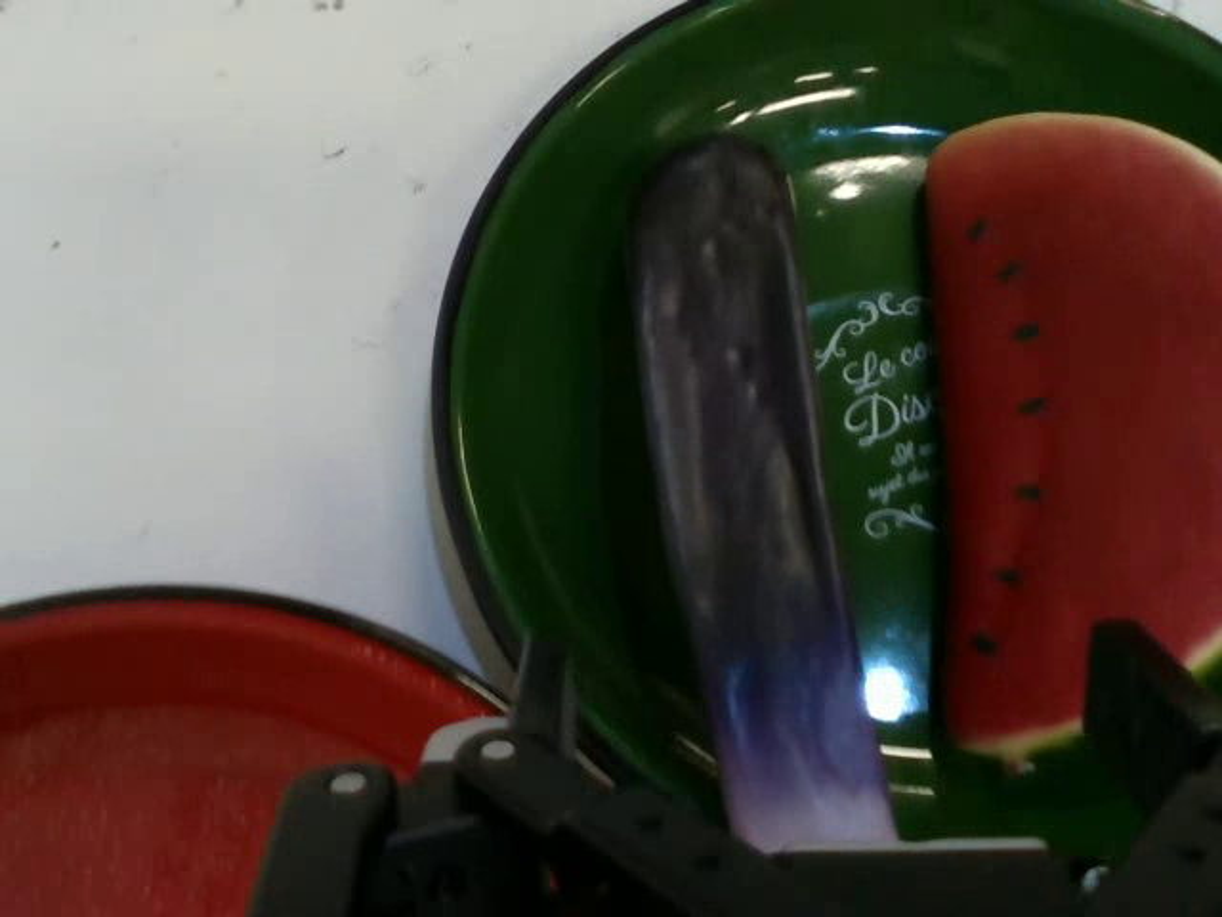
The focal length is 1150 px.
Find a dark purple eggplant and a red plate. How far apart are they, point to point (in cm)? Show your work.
Dark purple eggplant: pixel (737, 476), depth ≈ 22.3 cm
Red plate: pixel (172, 747), depth ≈ 24.8 cm
Gap across the image ≈ 13.1 cm
Depth gap = 24.8 − 22.3 = 2.5 cm
Straight-line distance = √(gap across the image² + depth gap²) = √(13.1² + 2.5²) = 13.3 cm
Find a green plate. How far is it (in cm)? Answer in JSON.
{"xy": [554, 476], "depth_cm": 26.9}
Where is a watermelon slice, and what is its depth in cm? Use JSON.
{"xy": [1081, 419], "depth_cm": 24.7}
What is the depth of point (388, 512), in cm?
27.9
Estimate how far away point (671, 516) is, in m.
0.23
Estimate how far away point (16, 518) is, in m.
0.28
